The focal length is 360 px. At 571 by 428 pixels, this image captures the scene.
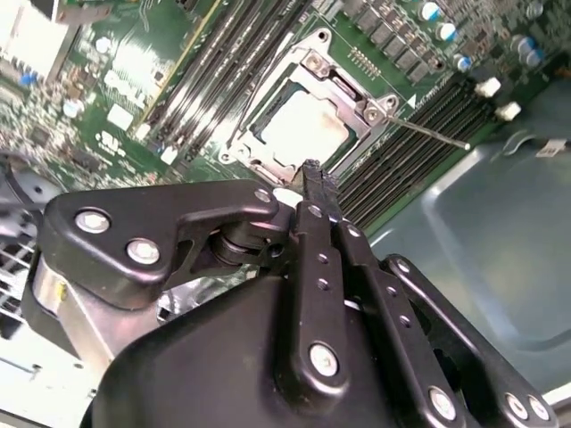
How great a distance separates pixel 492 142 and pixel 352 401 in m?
0.211

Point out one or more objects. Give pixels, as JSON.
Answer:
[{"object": "thin metal lever", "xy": [437, 135]}]

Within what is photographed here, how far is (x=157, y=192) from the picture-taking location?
0.088m

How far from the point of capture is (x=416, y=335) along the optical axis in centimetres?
8.1

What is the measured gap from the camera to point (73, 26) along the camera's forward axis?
0.623 feet

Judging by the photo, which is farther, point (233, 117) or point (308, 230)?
point (233, 117)

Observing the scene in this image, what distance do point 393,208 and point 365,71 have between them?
0.096 m

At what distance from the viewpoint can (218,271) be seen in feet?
0.351

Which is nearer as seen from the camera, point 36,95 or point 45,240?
point 45,240

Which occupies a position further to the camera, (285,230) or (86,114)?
(86,114)

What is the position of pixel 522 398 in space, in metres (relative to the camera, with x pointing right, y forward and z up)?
(0.056, 0.083, -0.044)

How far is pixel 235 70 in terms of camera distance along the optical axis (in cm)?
20.3

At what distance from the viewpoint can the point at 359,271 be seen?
0.329ft

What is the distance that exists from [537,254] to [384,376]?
125 mm

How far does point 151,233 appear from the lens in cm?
7.5

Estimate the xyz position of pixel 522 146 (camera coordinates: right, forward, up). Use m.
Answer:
(0.135, 0.199, 0.037)

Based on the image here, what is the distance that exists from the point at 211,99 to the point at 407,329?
0.176m

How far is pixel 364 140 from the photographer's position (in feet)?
0.734
